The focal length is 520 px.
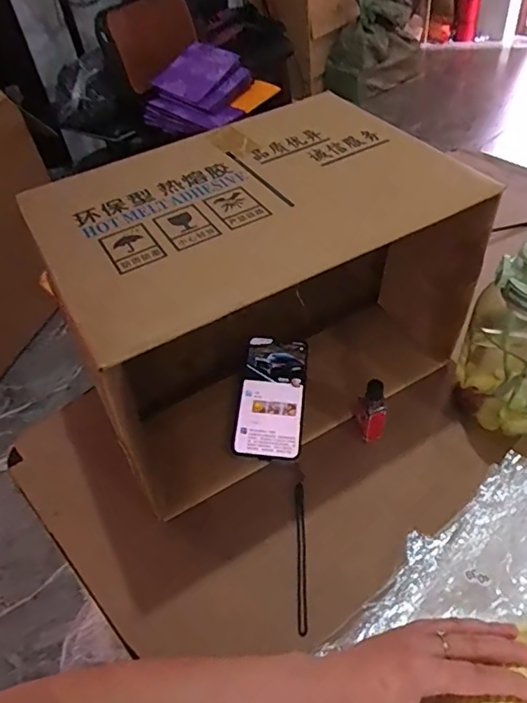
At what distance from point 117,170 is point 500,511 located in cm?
51.4

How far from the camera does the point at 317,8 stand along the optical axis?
243.2cm

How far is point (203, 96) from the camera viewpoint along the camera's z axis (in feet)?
6.133

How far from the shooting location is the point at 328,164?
530mm

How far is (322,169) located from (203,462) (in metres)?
0.333

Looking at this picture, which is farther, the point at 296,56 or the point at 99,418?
the point at 296,56

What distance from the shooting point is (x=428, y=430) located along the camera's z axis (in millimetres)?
587

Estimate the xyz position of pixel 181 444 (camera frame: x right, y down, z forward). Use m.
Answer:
(-0.090, 0.102, 0.569)

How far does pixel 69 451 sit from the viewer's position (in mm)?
605

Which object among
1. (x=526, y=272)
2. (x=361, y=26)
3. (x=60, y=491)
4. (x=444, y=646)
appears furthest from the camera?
(x=361, y=26)

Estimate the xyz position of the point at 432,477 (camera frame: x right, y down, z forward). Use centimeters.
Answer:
(19.5, 14.6, 59.9)

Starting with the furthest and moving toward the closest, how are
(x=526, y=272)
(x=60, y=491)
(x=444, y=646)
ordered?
1. (x=60, y=491)
2. (x=526, y=272)
3. (x=444, y=646)

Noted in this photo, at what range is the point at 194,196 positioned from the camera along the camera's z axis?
497 mm

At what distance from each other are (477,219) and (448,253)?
6.0 centimetres

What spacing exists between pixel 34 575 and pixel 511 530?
1.126 m

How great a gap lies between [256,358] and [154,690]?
35.1cm

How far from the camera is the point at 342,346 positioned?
2.105 ft

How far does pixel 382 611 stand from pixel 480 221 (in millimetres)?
380

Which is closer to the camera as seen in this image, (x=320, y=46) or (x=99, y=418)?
(x=99, y=418)

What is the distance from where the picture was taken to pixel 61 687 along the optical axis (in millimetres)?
390

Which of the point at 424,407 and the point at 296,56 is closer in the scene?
the point at 424,407

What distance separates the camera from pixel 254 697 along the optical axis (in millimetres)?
386

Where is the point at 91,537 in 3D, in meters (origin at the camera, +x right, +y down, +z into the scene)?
(-0.179, 0.193, 0.537)
